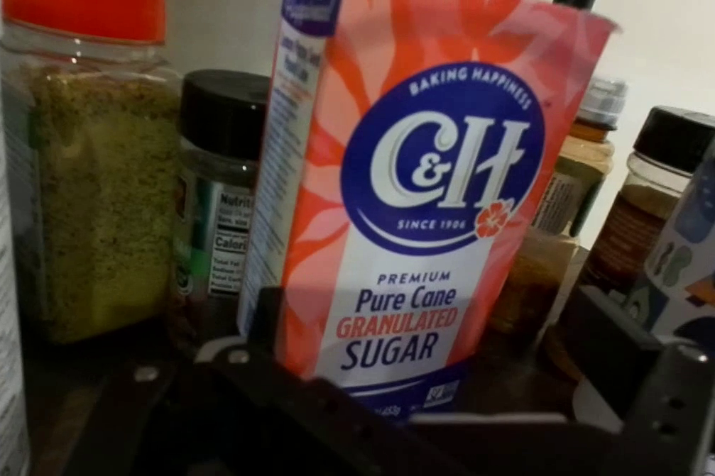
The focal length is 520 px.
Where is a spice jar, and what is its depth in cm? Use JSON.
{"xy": [226, 94], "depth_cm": 17.9}
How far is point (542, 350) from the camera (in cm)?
29.6
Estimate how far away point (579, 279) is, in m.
0.277
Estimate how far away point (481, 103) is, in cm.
15.4
